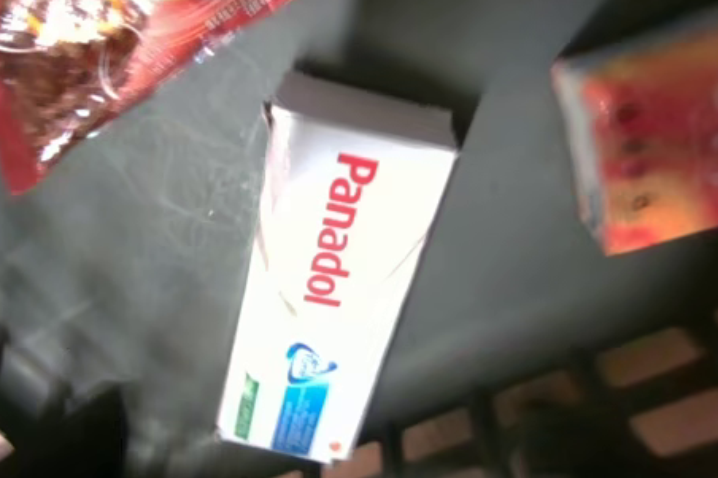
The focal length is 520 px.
Camera's-eye view: which sideways move, right or left, would risk hitting the red-and-white packet located at x=102, y=13?
Answer:
left
Suppose the picture is rotated 360 degrees. Which side of the gripper would the red-and-white packet located at x=102, y=13 then be on, right or left?
Answer:
left
